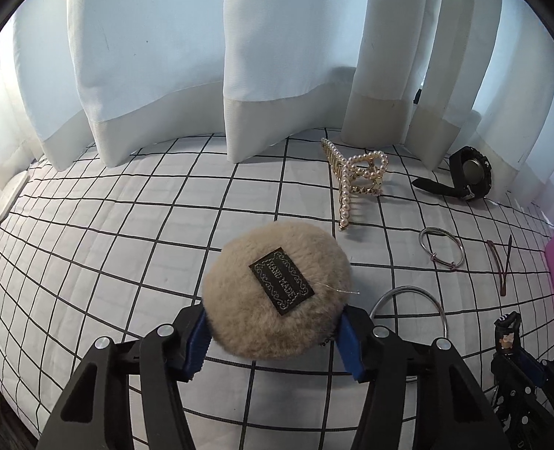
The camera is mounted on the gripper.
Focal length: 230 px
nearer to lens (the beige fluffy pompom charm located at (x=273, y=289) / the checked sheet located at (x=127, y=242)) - the beige fluffy pompom charm
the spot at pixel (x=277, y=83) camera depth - 0.168 m
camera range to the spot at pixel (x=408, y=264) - 0.157 m
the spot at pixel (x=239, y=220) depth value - 0.179 m
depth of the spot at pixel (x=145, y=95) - 0.189 m
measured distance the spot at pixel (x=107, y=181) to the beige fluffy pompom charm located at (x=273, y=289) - 0.249 m
